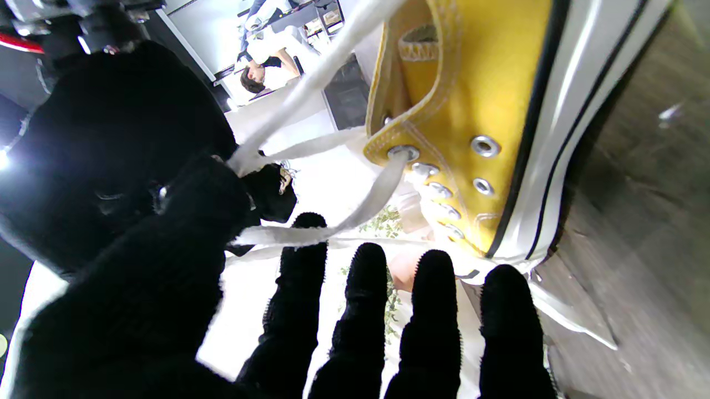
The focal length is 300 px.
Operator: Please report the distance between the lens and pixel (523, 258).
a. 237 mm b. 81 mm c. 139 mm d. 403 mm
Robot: c.
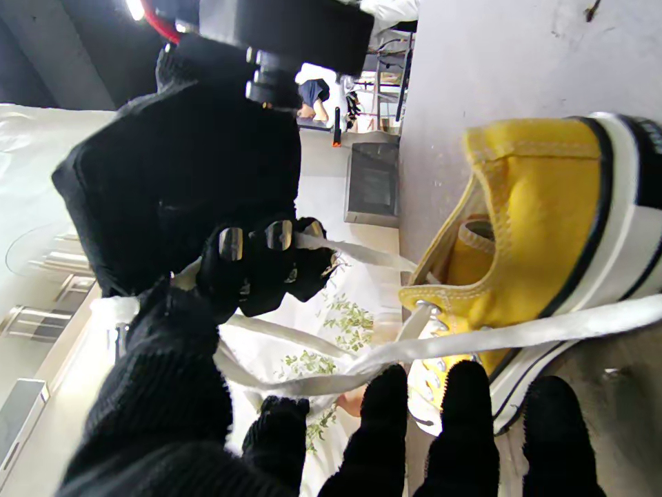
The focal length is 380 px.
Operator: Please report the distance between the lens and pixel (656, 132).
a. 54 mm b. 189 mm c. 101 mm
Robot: c.
